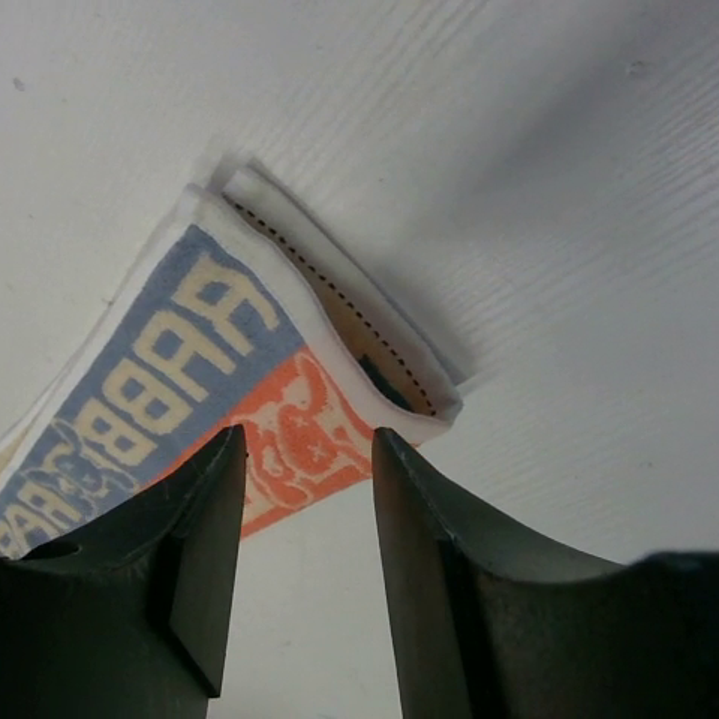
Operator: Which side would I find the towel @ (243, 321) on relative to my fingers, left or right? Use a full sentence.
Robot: Compared with the jaws, the towel @ (243, 321) is off to the left.
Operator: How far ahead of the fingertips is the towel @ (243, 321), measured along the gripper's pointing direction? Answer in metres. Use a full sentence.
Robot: Ignoring sideways offset, the towel @ (243, 321) is ahead of the fingertips along the gripper's axis by 0.079 metres.
